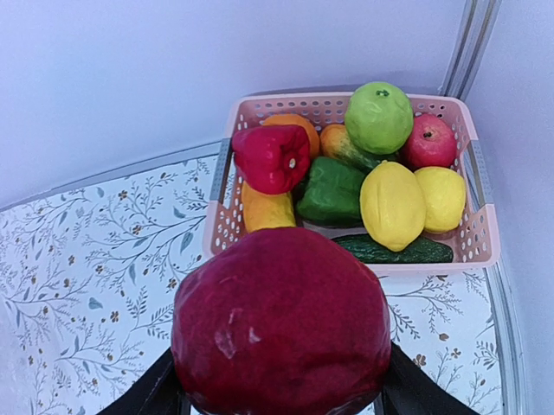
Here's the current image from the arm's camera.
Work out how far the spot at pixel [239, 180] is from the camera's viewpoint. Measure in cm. 35.2 centimeters
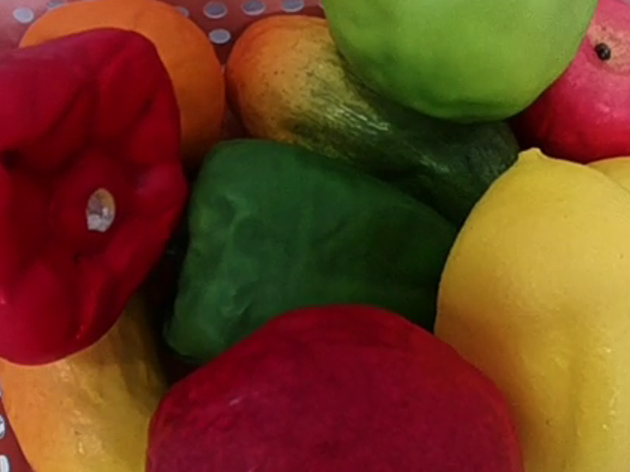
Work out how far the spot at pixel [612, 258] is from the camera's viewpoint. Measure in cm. 9.0 centimeters
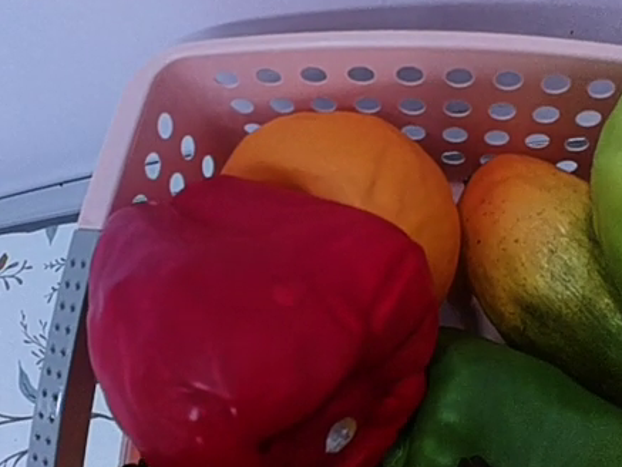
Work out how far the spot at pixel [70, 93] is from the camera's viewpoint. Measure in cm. 19.0 centimeters
